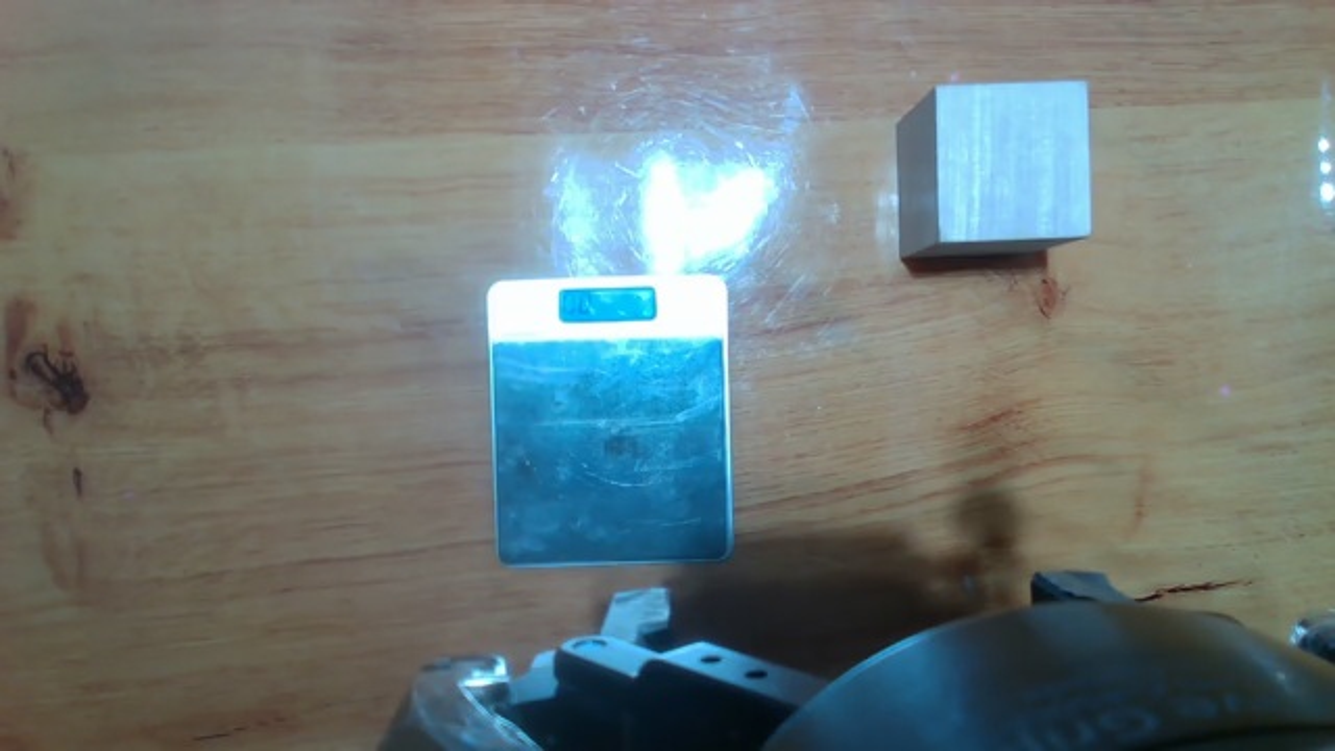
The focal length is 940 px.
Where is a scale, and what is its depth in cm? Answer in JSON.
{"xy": [610, 343], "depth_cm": 41.3}
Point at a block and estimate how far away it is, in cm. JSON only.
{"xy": [989, 136], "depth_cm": 36.5}
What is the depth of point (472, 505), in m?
0.43
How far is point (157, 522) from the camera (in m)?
0.43
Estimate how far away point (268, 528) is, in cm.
42.6
